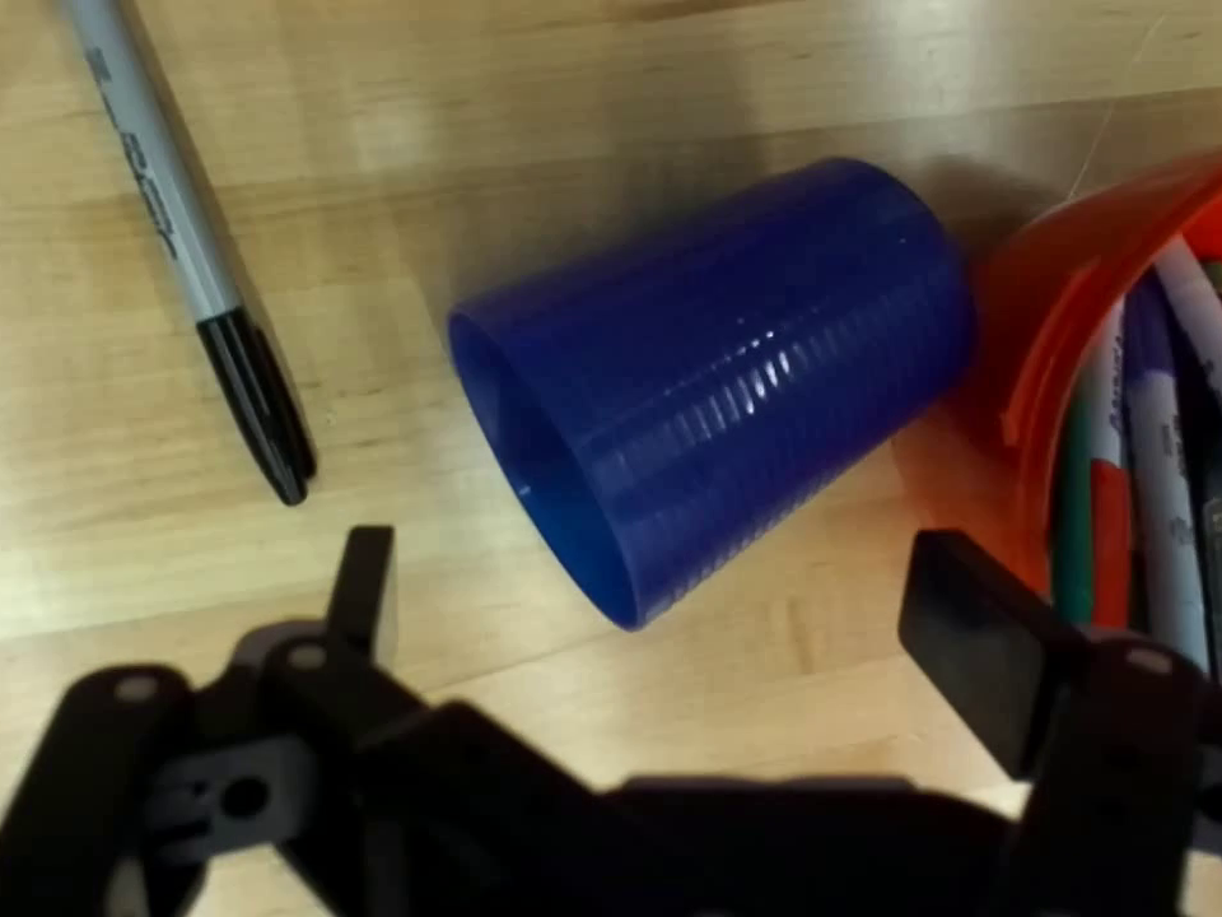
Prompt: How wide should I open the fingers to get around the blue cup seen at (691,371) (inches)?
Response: 2.6 inches

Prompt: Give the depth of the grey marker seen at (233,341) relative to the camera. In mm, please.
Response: 220 millimeters

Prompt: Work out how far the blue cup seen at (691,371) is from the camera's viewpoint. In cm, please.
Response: 18.0 centimeters

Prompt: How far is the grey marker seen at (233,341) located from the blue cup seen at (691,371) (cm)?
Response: 10.7 centimeters

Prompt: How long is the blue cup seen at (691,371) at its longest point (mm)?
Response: 112 millimeters

